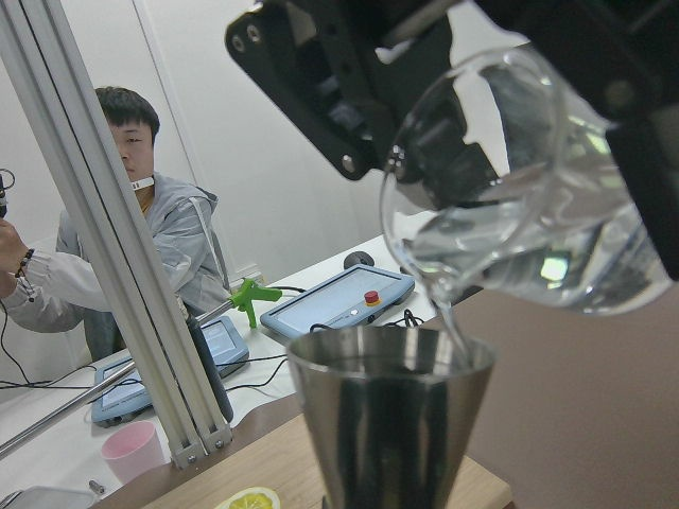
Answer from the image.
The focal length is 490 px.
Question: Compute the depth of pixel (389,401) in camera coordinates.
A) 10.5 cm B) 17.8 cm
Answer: A)

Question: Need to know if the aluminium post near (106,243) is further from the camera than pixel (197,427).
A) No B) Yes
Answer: A)

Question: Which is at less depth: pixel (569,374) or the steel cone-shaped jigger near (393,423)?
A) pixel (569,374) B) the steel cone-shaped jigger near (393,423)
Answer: B)

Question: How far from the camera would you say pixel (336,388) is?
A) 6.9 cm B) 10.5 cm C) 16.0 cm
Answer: B)

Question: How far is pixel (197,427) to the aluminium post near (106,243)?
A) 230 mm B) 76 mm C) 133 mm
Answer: A)

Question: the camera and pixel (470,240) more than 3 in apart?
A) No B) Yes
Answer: B)

